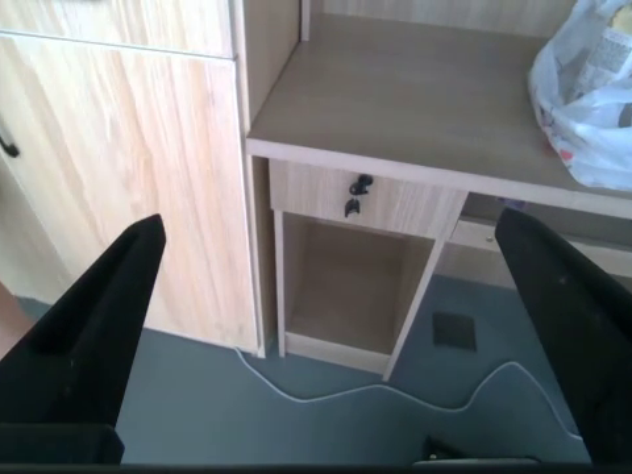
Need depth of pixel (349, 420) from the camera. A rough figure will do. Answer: Approximately 98 centimetres.
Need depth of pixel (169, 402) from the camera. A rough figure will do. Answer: Approximately 97 centimetres.
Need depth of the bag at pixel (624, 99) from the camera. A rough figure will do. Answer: Approximately 51 centimetres.
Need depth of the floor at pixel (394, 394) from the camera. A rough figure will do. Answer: Approximately 103 centimetres.
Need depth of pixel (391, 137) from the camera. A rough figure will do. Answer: Approximately 61 centimetres.
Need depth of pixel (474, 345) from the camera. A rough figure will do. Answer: Approximately 113 centimetres.
